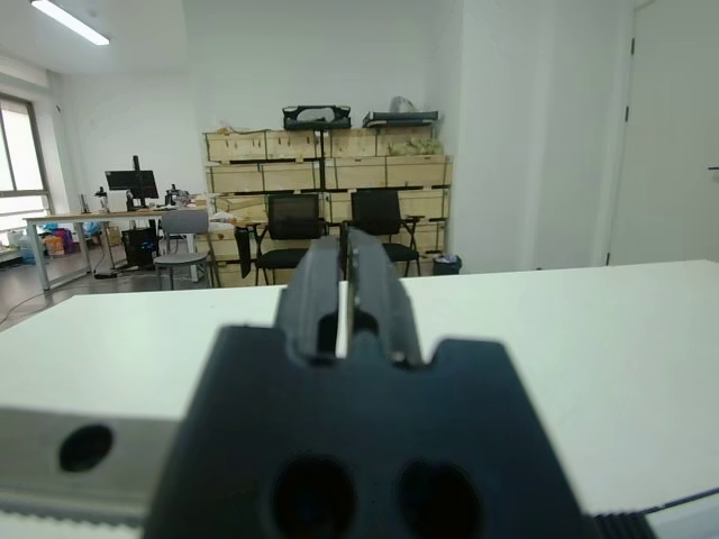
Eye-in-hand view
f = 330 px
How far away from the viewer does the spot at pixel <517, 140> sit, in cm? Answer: ~235.4 centimeters.
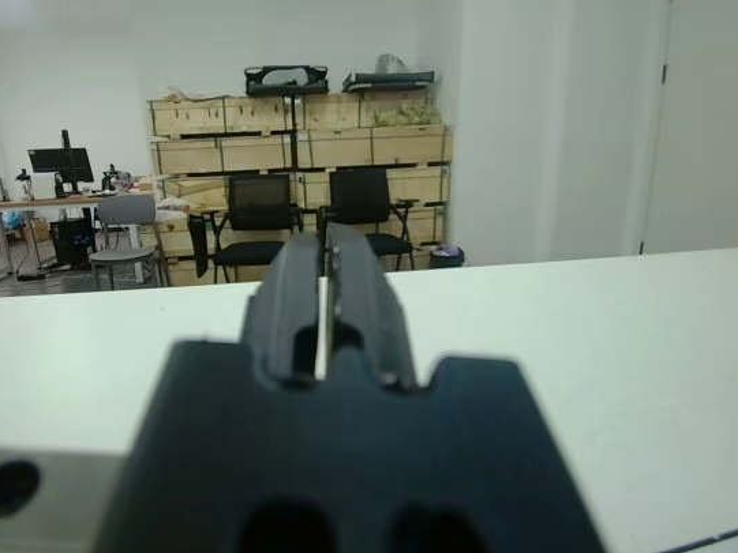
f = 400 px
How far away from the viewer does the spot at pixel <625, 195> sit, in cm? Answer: ~259.7 centimeters.
